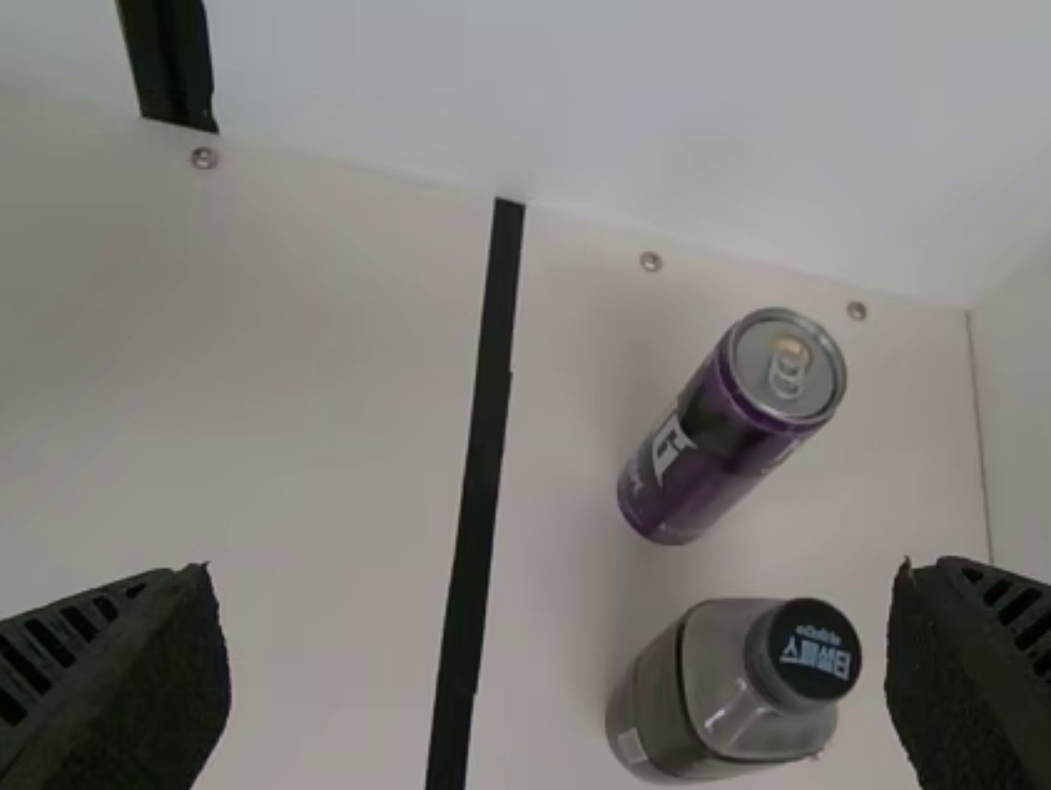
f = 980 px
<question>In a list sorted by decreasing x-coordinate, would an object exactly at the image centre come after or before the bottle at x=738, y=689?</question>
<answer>After</answer>
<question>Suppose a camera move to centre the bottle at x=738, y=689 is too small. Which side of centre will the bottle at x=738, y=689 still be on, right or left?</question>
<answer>Right</answer>
